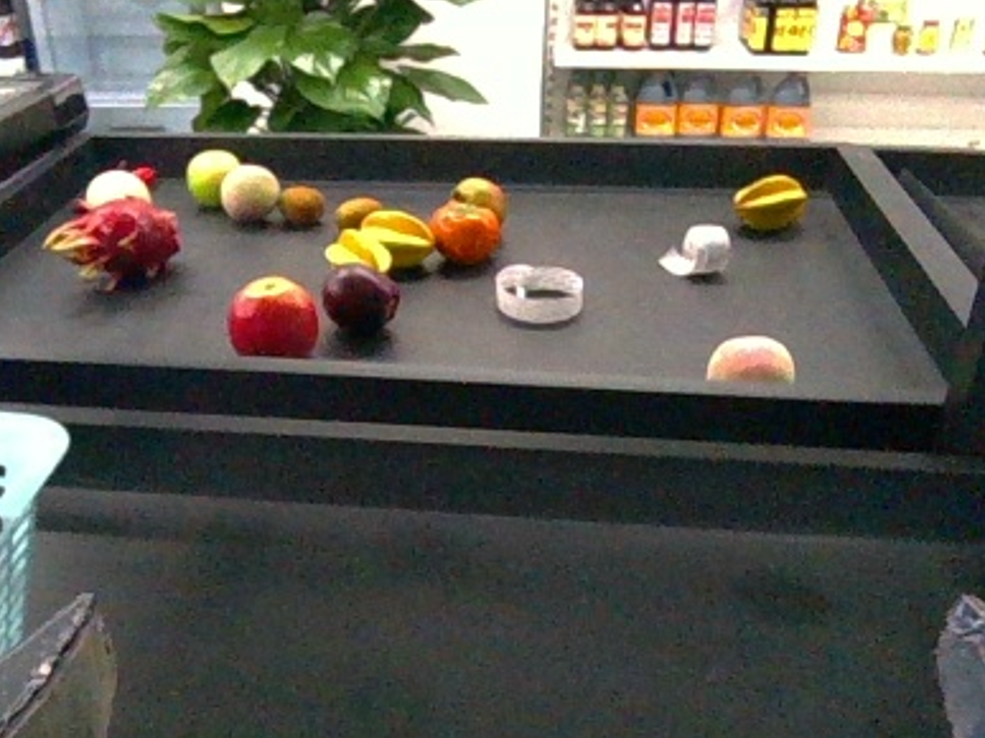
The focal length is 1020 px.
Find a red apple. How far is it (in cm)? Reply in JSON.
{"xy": [271, 316], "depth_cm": 100.4}
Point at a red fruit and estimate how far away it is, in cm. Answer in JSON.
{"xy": [123, 240], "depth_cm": 115.7}
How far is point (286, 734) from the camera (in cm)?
63.1
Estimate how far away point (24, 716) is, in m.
0.08
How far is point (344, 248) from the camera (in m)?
1.18
